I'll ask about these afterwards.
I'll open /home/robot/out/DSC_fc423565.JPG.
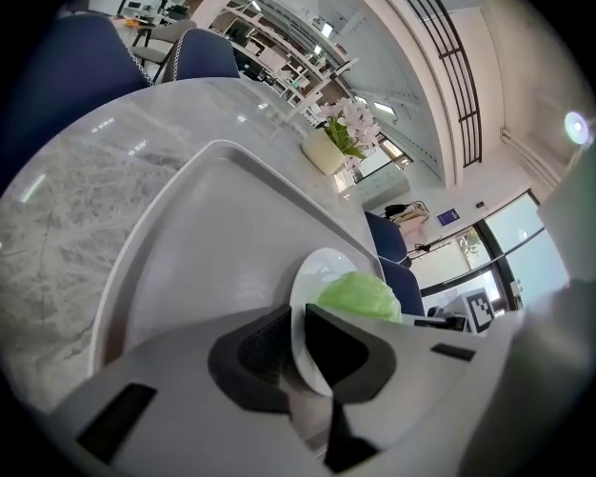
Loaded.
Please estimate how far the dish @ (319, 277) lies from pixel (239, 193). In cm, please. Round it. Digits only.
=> 11
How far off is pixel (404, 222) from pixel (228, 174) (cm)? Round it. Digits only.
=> 330
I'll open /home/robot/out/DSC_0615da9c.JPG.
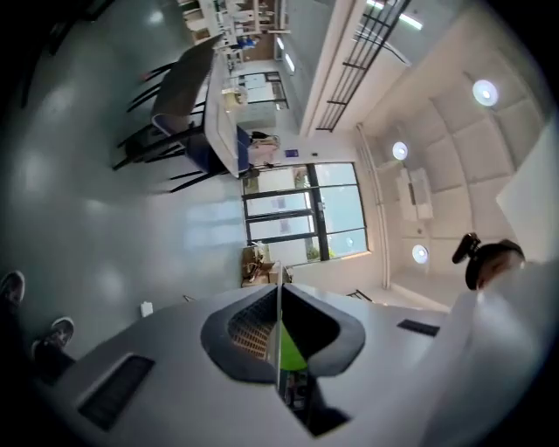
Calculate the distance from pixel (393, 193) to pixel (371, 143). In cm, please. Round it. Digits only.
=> 216
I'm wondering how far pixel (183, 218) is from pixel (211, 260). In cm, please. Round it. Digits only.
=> 85
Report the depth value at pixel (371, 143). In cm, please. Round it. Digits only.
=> 422
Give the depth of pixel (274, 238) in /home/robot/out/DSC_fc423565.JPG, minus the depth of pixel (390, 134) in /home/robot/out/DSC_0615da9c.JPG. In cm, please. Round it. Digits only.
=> -344
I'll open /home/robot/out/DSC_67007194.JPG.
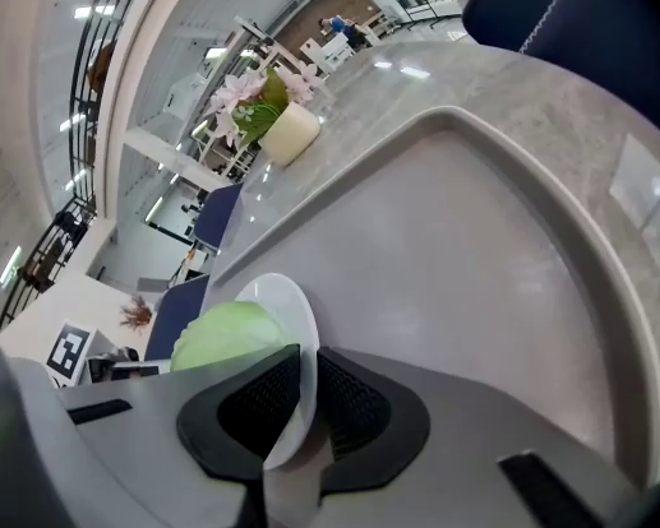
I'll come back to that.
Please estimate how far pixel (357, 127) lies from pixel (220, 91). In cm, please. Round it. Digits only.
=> 24
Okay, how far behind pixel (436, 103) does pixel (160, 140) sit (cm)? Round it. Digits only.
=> 169
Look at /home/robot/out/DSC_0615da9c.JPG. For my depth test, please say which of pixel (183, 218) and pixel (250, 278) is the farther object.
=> pixel (250, 278)
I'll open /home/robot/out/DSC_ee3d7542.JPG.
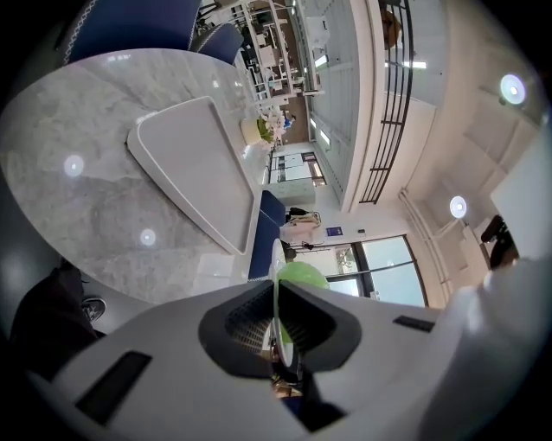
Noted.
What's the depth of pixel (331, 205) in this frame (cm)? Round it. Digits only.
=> 415
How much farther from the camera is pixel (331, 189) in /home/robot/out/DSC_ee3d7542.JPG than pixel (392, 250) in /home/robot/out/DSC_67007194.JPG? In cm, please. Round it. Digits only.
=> 443
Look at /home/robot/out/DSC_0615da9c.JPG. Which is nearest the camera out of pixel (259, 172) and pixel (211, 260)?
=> pixel (211, 260)
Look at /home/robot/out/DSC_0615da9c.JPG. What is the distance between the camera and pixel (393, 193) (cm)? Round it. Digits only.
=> 397
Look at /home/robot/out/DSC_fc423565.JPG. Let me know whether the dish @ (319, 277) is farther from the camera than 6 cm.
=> Yes
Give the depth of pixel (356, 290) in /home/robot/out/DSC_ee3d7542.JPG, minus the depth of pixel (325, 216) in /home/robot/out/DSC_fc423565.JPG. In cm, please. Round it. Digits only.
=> 261
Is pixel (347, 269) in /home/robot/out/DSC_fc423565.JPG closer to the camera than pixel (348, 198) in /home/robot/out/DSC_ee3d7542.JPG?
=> Yes
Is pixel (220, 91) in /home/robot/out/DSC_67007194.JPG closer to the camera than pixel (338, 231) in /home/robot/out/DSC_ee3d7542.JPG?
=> Yes
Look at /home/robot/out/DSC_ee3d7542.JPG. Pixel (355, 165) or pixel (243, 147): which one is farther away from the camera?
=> pixel (355, 165)
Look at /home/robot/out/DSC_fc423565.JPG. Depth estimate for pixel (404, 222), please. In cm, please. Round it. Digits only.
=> 254
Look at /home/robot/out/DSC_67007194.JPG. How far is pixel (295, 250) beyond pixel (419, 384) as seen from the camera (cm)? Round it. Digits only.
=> 10
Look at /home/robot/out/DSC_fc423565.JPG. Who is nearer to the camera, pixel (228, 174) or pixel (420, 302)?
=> pixel (228, 174)
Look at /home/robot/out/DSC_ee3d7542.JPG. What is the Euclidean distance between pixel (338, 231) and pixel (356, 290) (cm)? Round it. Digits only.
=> 167
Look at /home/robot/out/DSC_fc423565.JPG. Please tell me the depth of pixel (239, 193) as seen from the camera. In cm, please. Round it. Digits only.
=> 13
